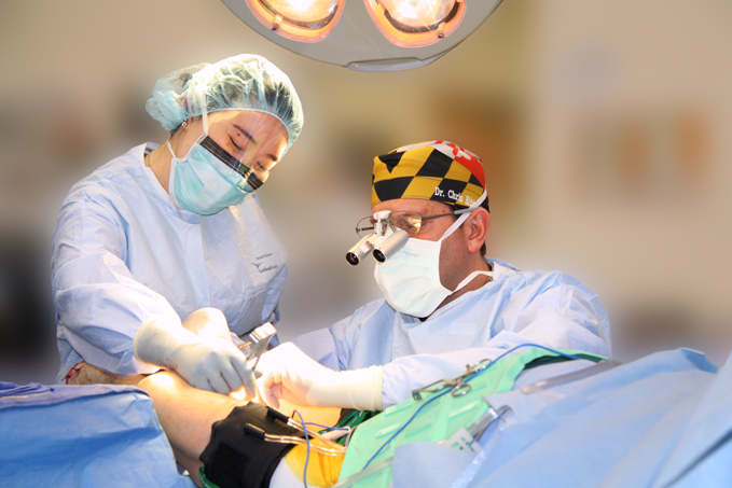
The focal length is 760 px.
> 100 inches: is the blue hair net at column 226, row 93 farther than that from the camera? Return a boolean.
false
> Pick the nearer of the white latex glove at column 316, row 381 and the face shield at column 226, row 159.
white latex glove
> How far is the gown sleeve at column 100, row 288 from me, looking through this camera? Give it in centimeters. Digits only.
110.3
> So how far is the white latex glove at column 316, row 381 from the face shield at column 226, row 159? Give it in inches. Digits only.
17.1
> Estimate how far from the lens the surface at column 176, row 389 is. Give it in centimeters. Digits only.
104.4
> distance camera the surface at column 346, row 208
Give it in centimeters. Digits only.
161.5
